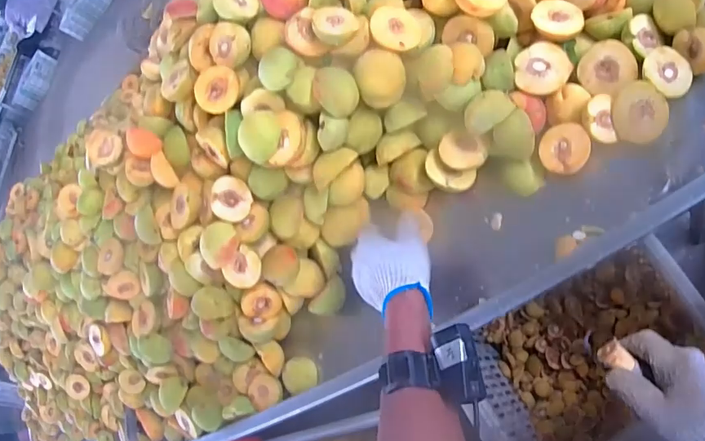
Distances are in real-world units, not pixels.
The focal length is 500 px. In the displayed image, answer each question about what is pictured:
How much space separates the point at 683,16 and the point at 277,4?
1.649 feet

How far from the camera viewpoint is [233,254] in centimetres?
67.1

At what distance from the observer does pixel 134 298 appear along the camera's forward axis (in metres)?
0.830

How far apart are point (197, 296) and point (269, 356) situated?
0.137 m

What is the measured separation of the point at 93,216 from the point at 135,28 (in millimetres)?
1038

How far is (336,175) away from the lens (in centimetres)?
63.8

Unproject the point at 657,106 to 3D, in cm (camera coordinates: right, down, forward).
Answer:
(32.8, -12.5, 46.5)

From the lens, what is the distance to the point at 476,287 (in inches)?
23.36

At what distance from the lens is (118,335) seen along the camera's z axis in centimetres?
89.3

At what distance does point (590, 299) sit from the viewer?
811 millimetres

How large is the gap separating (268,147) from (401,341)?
0.291 metres

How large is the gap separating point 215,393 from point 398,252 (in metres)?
0.430

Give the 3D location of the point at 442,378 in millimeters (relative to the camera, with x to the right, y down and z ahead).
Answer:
(75, 141, 431)

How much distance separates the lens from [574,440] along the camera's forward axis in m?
0.723

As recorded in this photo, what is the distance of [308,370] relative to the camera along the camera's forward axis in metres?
0.713

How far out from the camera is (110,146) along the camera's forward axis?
77.8 cm

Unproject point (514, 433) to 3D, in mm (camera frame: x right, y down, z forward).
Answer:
(235, 336, 704)

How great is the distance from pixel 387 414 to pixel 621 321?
1.763ft
